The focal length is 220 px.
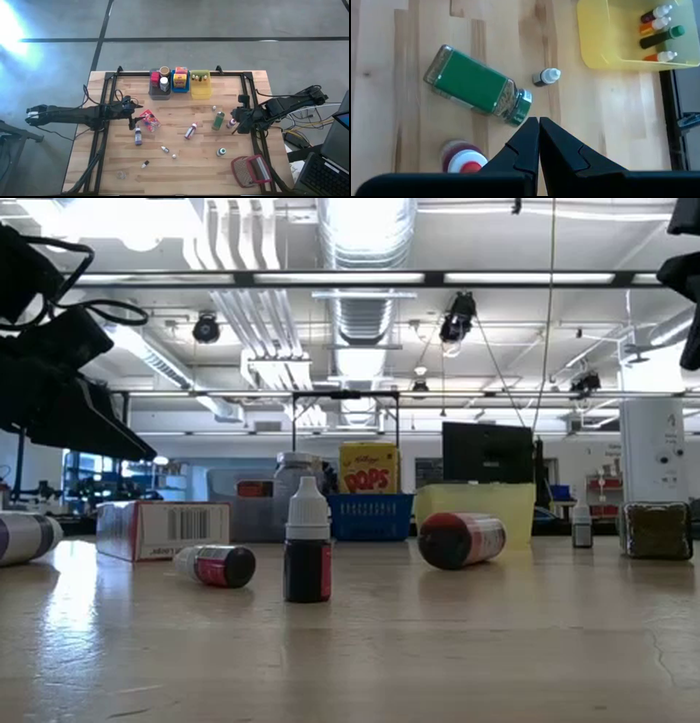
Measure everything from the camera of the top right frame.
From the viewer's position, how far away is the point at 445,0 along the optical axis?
254 mm

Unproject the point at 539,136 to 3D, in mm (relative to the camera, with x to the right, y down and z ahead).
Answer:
(6, 15, 89)

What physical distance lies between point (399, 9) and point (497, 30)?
0.364ft

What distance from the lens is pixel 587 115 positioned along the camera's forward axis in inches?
12.45

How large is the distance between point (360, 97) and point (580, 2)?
0.989 ft

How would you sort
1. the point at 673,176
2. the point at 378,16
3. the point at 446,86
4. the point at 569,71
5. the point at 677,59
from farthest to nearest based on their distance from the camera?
the point at 677,59
the point at 569,71
the point at 378,16
the point at 446,86
the point at 673,176

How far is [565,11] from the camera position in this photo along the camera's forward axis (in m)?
0.326

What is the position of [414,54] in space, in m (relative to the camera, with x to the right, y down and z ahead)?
(-0.119, -0.046, 0.234)

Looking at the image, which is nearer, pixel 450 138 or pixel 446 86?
pixel 446 86

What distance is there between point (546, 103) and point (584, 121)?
6.5 cm

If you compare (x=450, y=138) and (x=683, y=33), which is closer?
(x=450, y=138)

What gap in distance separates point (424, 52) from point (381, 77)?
50 millimetres

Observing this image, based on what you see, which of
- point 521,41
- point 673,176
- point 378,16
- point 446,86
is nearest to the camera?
point 673,176

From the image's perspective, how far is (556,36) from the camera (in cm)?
31.2

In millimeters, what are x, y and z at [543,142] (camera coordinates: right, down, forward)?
(7, 18, 90)

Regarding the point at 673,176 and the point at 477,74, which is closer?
the point at 673,176

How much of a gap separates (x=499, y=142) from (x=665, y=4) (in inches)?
13.73

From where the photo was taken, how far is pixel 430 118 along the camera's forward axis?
232 millimetres

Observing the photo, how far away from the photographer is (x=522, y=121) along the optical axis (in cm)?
23.6

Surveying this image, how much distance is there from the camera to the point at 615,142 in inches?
13.04

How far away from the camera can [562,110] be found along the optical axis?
0.986 feet

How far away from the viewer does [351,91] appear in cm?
20.7

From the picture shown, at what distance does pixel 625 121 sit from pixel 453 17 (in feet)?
0.947
